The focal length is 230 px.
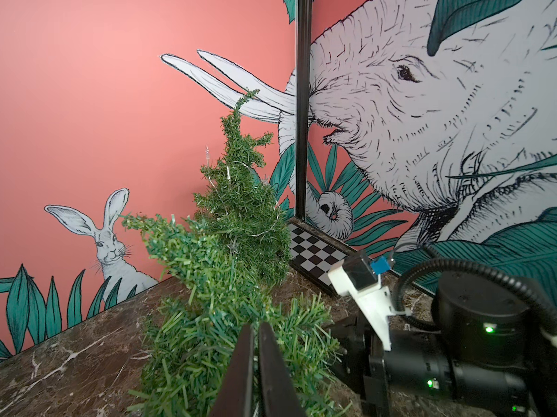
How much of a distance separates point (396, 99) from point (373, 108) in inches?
2.41

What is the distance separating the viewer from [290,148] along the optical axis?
0.87 metres

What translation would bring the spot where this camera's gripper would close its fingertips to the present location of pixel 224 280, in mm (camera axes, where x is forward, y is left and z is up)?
(67, 28, 1)

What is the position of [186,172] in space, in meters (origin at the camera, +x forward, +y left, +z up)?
(0.644, 0.267, 0.098)

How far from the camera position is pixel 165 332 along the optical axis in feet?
0.55

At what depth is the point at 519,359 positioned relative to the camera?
0.687 feet

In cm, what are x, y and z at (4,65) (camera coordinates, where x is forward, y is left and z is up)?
(35.9, 48.7, 23.9)

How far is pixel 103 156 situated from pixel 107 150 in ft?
0.05

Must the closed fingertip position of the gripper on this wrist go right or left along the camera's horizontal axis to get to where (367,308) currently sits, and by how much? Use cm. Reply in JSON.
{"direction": "right", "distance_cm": 10.5}

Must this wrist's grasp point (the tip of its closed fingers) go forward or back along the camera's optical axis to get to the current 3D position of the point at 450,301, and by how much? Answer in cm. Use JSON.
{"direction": "forward", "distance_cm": 11.7}

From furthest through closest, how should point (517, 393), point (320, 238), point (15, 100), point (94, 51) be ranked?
point (320, 238), point (94, 51), point (15, 100), point (517, 393)

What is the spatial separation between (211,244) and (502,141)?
58.4cm

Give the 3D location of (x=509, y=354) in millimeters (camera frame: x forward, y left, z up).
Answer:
(205, -178, -106)

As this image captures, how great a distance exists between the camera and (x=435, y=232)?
24.92 inches

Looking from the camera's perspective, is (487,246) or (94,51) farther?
(487,246)

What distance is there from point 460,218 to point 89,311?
3.094ft

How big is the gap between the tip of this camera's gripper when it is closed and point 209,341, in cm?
8.7

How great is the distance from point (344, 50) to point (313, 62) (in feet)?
0.38

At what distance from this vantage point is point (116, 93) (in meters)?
0.48

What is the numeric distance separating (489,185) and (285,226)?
42.2 centimetres

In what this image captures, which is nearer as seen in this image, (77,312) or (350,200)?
(77,312)

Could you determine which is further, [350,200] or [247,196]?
[350,200]

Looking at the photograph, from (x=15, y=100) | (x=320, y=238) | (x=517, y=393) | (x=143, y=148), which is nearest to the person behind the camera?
(x=517, y=393)

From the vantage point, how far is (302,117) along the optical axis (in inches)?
32.48

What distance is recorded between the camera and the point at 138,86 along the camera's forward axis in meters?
0.51

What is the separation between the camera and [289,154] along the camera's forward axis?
87.3 cm

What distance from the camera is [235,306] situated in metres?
0.16
